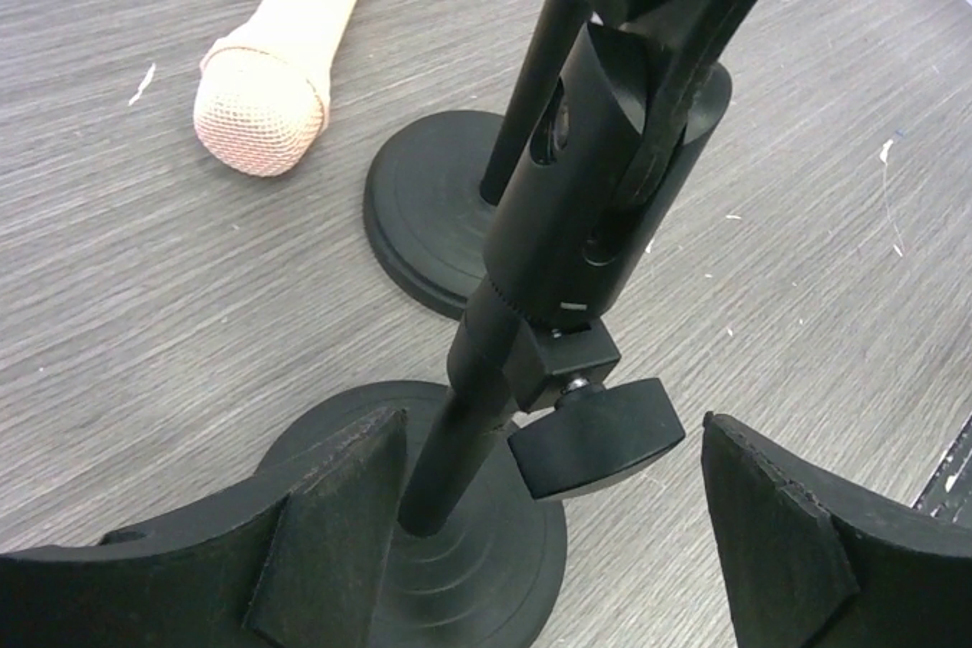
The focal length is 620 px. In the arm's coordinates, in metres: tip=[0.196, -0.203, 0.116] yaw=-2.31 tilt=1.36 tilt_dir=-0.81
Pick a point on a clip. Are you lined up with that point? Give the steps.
Clip: pixel (608, 187)
Where the gripper would land if lowered vertically: (552, 423)
Error right in the image ≈ -0.012 m (measured parallel to the ground, though from here the point appears right of the landing spot)
Error up in the image ≈ 0.016 m
Image right, in the arm's axes = (cos(yaw), sin(yaw)) = (cos(-2.31), sin(-2.31)) = (-0.674, -0.739)
Image up, in the arm's axes = (-sin(yaw), cos(yaw)) = (0.739, -0.674)
Move = error right × image right + error up × image up = -0.012 × (-0.674, -0.739) + 0.016 × (0.739, -0.674) = (0.020, -0.002) m
Goal = tip + move = (0.196, -0.203) + (0.020, -0.002) = (0.216, -0.205) m
Distance to move = √(0.020² + (-0.002)²) = 0.02010 m
Lined up (within 0.02 m)? 0.02010 ≥ 0.02, so no
